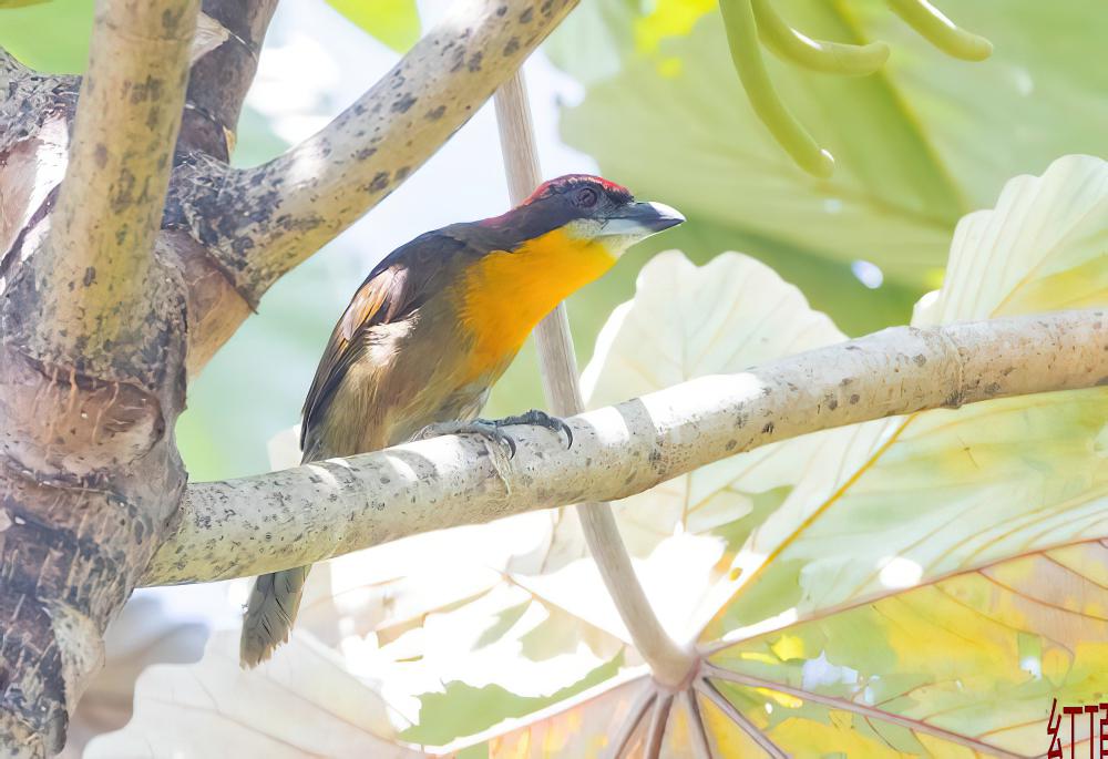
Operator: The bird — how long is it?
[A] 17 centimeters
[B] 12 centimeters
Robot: [A]
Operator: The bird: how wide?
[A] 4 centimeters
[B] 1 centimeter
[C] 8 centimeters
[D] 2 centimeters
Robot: [C]
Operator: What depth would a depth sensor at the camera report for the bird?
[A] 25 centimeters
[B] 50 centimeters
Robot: [B]
